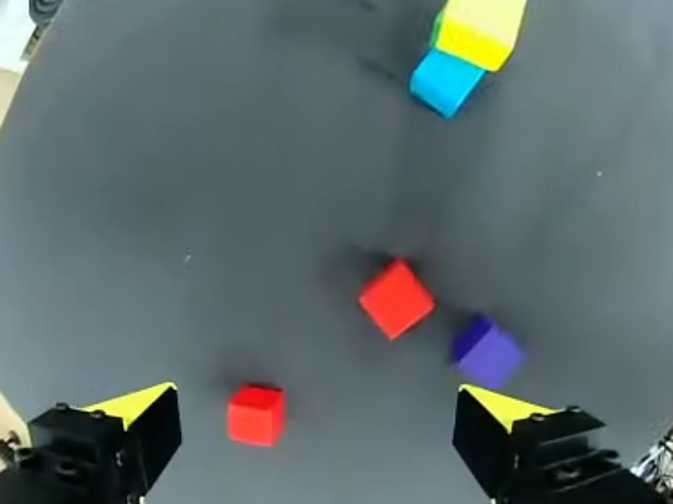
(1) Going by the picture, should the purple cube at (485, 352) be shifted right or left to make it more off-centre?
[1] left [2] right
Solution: 2
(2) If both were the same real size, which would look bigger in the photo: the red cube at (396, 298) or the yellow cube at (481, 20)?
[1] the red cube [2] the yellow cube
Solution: 2
